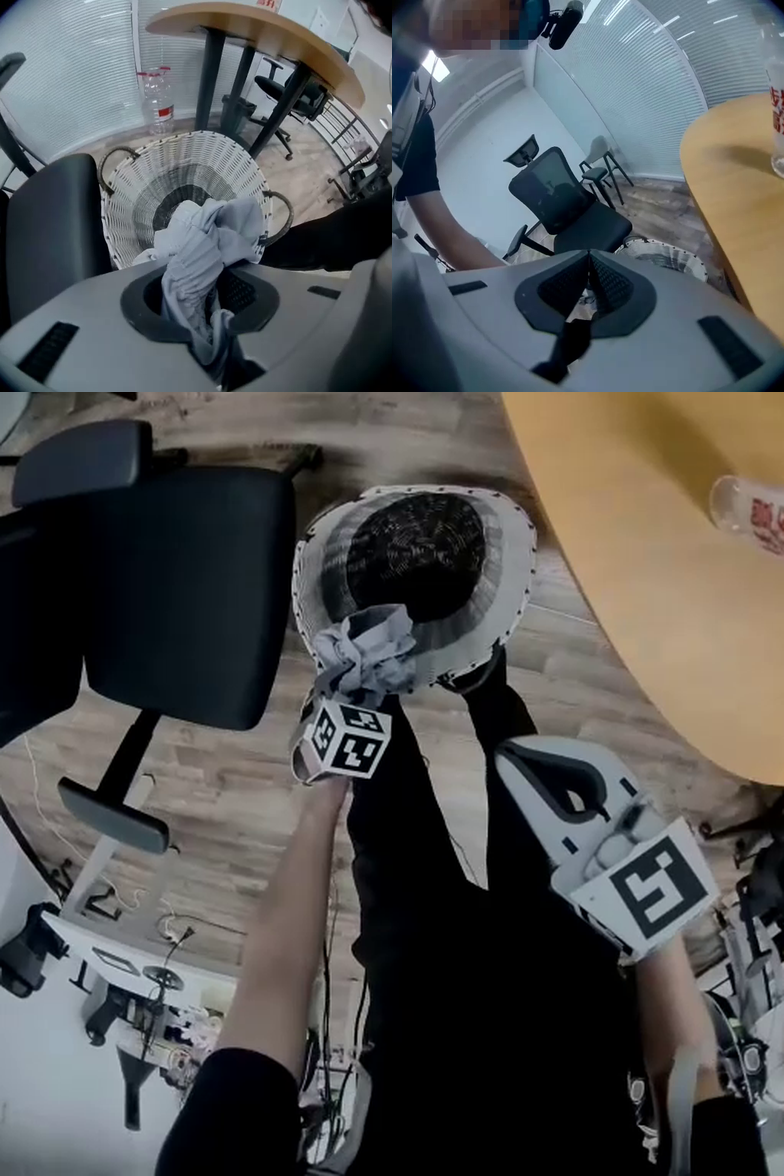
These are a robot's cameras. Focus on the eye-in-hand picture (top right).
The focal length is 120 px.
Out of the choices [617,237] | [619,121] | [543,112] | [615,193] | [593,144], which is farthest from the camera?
[543,112]

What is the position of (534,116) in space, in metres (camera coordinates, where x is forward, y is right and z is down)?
(2.079, -1.171, -1.694)

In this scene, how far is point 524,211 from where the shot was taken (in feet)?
7.61

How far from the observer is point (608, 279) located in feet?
0.25

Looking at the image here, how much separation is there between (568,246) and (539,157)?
698 mm

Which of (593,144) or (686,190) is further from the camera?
(593,144)

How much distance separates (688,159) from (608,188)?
171.7 cm

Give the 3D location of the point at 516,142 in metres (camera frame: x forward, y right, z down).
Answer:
(2.068, -1.491, -1.112)

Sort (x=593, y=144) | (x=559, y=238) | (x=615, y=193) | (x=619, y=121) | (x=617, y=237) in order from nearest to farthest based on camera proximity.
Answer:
(x=617, y=237)
(x=559, y=238)
(x=619, y=121)
(x=593, y=144)
(x=615, y=193)

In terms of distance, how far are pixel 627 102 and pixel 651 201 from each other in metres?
1.03

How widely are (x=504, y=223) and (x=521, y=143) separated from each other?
1738mm

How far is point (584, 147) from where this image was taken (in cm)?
230.8

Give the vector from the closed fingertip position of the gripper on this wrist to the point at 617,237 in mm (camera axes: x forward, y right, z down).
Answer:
(432, 150, 154)

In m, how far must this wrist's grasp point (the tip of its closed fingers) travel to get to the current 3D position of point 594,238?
0.55

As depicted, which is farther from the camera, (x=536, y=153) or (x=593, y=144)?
(x=593, y=144)

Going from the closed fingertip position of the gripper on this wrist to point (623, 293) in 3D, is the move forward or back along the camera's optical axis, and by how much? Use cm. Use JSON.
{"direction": "back", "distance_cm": 4.7}

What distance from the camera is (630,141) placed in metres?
1.24

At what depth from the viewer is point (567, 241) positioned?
29.65 inches

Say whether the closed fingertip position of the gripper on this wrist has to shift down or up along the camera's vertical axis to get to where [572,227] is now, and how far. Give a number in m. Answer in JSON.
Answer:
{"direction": "down", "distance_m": 0.184}

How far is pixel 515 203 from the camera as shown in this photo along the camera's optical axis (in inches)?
88.37

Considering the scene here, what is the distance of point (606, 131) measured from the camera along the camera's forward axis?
143.1 centimetres

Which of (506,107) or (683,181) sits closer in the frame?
(683,181)

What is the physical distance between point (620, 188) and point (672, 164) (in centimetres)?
81.3

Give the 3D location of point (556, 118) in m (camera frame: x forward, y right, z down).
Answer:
(2.234, -0.713, -1.712)

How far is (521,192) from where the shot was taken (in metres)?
0.85

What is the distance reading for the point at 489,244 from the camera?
6.964 ft

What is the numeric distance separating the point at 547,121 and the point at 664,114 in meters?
2.31
